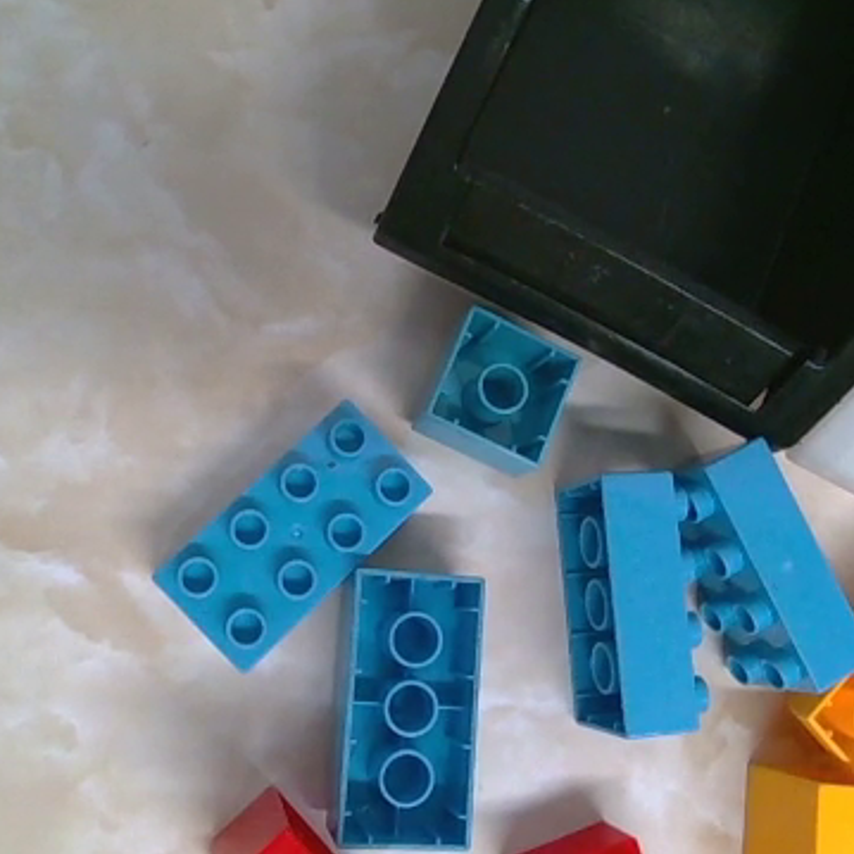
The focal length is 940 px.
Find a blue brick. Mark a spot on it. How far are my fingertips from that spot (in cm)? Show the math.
Where the fingertips would meet: pixel (408, 822), depth: about 9.4 cm
Blue brick: pixel (265, 562), depth: about 22.2 cm
Forward = object depth - fingertip depth = 22.2 - 9.4 = 12.8 cm
Right of the fingertips: about -3.3 cm
Down from the fingertips: about -1.5 cm
Distance = sqrt(forward^2 + right^2 + down^2) = sqrt(12.8^2 + (-3.3)^2 + (-1.5)^2) = 13.3 cm
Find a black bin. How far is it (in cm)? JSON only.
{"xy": [719, 141], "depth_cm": 28.2}
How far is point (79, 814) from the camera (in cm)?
22.3
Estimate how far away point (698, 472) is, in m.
0.236
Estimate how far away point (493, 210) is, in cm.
21.9
